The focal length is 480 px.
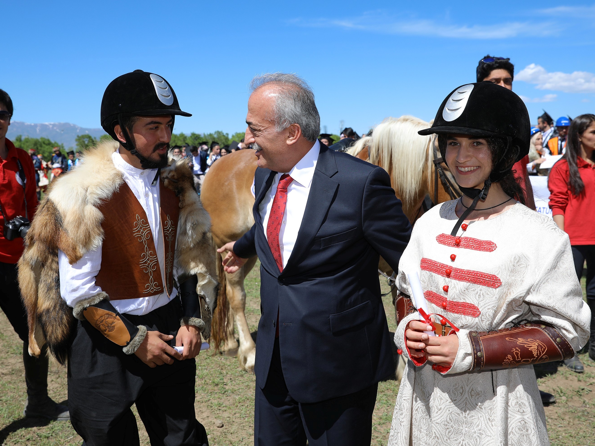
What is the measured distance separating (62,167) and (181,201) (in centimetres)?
2441

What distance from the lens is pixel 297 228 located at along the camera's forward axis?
2127 mm

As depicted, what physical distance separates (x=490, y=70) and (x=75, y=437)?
12.8 ft

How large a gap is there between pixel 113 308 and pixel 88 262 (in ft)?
0.73

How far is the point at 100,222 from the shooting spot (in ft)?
6.81

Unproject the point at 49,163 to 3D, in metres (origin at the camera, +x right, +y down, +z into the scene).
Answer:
(-14.70, -3.53, 28.63)

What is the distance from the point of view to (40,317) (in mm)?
2146

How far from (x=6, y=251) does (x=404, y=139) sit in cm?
302

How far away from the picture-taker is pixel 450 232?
172cm

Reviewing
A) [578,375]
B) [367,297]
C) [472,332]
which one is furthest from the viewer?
[578,375]

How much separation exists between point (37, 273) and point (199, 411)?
2243 mm

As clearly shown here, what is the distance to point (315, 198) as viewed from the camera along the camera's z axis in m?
2.04

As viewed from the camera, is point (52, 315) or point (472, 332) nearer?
point (472, 332)

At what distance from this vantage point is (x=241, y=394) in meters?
4.18

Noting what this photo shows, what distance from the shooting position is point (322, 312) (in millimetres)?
1980

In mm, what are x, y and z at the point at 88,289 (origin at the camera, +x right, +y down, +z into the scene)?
(-878, 278, 2023)

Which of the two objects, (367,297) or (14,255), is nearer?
(367,297)

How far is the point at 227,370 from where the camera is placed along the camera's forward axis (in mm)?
4670

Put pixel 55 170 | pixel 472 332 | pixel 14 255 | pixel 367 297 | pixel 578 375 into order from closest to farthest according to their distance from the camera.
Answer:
pixel 472 332 → pixel 367 297 → pixel 14 255 → pixel 578 375 → pixel 55 170

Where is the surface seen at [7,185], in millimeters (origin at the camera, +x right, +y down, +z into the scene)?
(-2059, -269, 3415)

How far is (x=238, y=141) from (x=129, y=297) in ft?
101

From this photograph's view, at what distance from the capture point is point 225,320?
488cm
